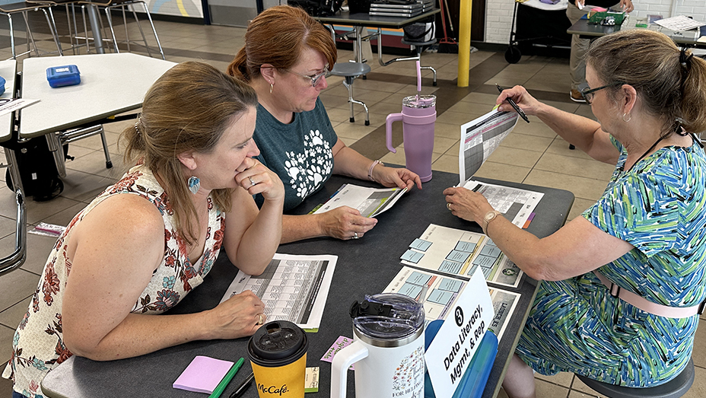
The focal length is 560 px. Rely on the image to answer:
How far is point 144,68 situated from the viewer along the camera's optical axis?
333 cm

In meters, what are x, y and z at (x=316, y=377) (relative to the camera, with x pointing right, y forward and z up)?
(-0.07, 1.07, -0.34)

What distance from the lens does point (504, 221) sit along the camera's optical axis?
4.88ft

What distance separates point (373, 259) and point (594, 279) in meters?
0.61

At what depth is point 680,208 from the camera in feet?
4.20

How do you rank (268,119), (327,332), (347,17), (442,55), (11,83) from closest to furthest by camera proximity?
1. (327,332)
2. (268,119)
3. (11,83)
4. (347,17)
5. (442,55)

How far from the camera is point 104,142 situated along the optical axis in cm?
432

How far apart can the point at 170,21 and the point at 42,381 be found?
32.5 feet

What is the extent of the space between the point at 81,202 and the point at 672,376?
139 inches

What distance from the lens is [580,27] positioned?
453cm

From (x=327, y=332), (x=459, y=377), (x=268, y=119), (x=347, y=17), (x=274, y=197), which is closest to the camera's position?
(x=459, y=377)

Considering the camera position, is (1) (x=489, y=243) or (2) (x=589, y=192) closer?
(1) (x=489, y=243)

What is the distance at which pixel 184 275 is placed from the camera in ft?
4.35

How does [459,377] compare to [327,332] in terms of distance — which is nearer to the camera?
[459,377]

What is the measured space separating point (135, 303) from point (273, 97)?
2.97 ft

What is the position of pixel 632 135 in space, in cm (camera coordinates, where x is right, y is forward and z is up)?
(71, 143, 16)

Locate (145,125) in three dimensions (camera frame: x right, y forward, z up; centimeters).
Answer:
(-46, 126, 16)

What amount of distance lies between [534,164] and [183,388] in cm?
348

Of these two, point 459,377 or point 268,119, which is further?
point 268,119

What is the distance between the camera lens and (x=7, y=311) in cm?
269

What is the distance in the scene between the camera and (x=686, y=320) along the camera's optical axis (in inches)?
56.0

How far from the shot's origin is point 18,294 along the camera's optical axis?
281 centimetres

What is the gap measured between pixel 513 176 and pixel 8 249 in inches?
124
